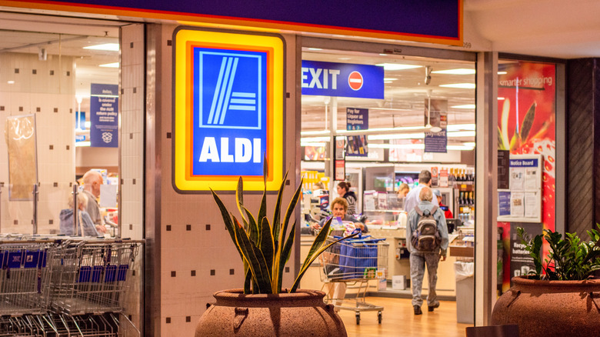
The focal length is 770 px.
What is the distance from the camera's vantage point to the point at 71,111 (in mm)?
8289

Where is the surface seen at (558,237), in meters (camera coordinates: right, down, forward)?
(1.72, 0.46, 5.13)

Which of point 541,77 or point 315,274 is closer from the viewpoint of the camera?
point 541,77

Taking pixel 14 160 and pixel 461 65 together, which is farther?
pixel 461 65

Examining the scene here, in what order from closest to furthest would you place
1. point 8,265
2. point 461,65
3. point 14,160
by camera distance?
point 8,265
point 14,160
point 461,65

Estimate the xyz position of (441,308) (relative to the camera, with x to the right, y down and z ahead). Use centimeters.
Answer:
(200, 198, 1087)

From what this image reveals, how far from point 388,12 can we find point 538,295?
122 inches

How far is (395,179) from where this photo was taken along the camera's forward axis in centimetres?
2036

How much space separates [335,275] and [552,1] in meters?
4.19

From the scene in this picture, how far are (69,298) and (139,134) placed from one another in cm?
144

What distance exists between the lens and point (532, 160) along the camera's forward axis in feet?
27.9

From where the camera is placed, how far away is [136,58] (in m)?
6.43

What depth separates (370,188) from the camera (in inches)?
747

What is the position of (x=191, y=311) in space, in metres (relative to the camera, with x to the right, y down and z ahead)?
(-0.89, 1.19, 6.37)

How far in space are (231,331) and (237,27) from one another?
3.34 metres

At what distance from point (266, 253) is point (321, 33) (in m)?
2.98

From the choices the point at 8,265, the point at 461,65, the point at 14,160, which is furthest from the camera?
the point at 461,65

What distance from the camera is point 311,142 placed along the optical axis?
68.0ft

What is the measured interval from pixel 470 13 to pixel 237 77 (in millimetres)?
2508

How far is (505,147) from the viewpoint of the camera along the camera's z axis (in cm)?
834

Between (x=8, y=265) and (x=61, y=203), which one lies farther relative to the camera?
(x=61, y=203)

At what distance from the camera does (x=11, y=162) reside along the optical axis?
8.02 meters

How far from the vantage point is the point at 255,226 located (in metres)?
4.27
